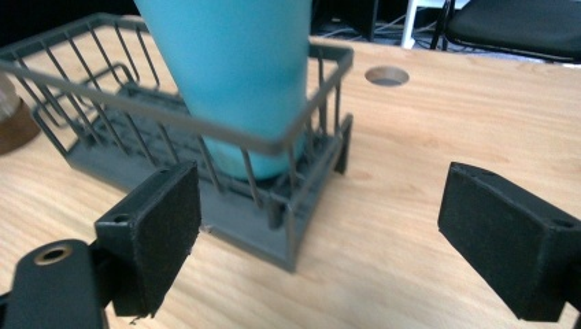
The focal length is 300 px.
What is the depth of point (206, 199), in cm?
20.7
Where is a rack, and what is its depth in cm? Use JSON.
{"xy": [81, 92], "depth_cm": 16.2}
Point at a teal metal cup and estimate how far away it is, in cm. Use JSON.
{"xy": [233, 43], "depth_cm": 11.2}
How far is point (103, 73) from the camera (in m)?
0.27
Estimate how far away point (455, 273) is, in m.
0.17
